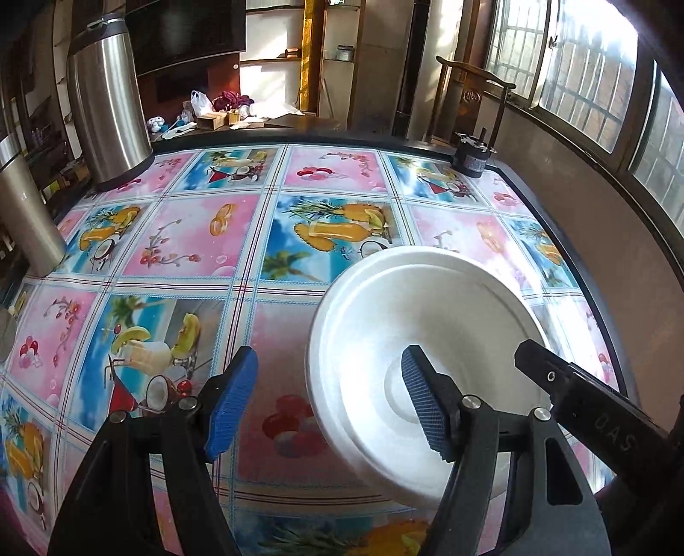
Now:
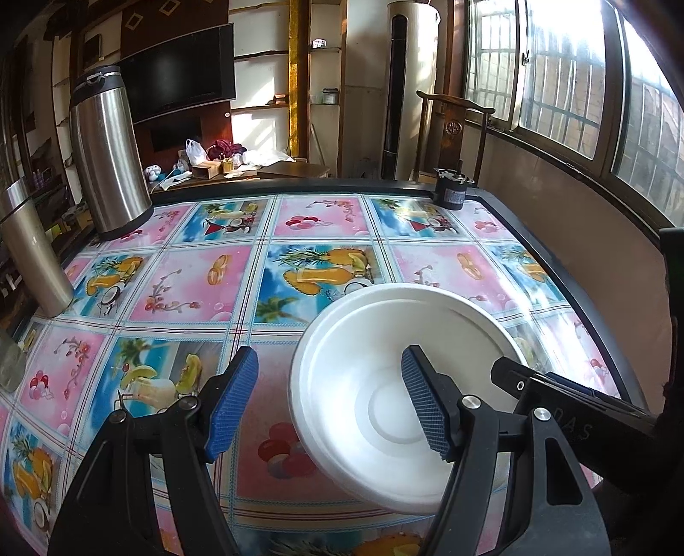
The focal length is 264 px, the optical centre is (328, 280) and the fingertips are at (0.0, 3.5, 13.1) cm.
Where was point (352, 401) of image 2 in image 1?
[368, 374]
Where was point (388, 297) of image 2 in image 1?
[411, 260]
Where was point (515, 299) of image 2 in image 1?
[531, 279]
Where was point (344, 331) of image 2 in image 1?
[364, 296]
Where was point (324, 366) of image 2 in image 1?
[341, 335]
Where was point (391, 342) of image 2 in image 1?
[413, 311]
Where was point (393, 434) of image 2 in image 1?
[410, 413]
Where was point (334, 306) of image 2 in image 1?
[354, 269]
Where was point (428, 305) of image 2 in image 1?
[453, 273]
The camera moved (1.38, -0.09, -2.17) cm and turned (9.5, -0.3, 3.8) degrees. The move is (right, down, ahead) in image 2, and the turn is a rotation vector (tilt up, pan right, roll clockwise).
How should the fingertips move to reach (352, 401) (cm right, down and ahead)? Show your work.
Match in image 1: (368, 374)
Lens distortion: small
Corrected for the turn = (368, 374) rotated by (-9.5, 0.3, -3.8) degrees = (381, 424)
Shift in x = 381 - 352 = 29 px
Pixels from centre = 381 - 328 = 53 px
Depth = (focal length · move right - pixels from centre · move ahead) / shift = (264 · 1.38 - 53 · (-2.17)) / 29 = (364.32 - (-115.01)) / 29 = 479.33 / 29 = 16.5 cm
Right of the camera ≈ 1.7 cm
Down from the camera ≈ 8.2 cm
Offset = (right, down, depth) - fingertips = (1.7, 8.2, 16.5) - (0.0, 3.5, 13.1) = (1.7, 4.7, 3.4) cm
If I closed now, would that point be between the fingertips? no
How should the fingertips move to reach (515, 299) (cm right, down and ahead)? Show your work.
Match in image 1: (531, 279)
Lens distortion: too large to triangulate
Depth by eye ≈ 24.7 cm
Right of the camera ≈ 21.5 cm
Down from the camera ≈ 2.2 cm
Offset = (right, down, depth) - fingertips = (21.5, 2.2, 24.7) - (0.0, 3.5, 13.1) = (21.5, -1.3, 11.6) cm
If I closed now, would that point be between the fingertips? no
